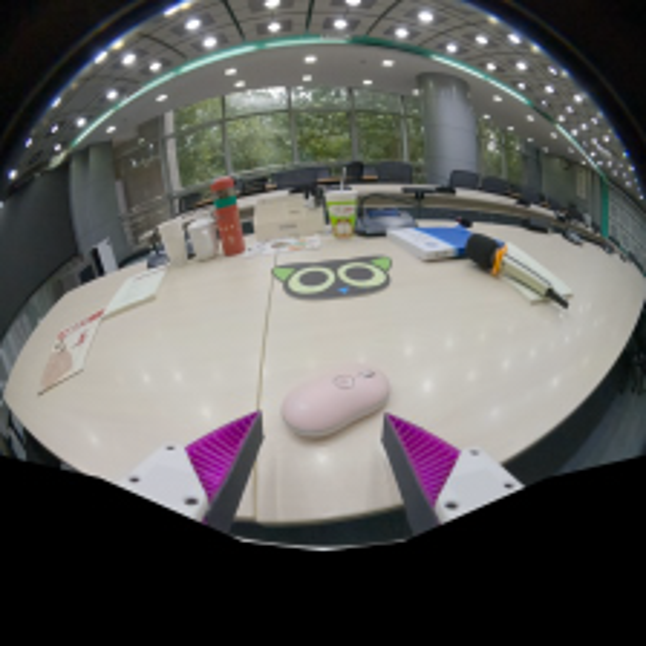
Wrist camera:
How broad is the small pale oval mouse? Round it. about 5 centimetres
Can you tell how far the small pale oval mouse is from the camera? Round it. about 21 centimetres
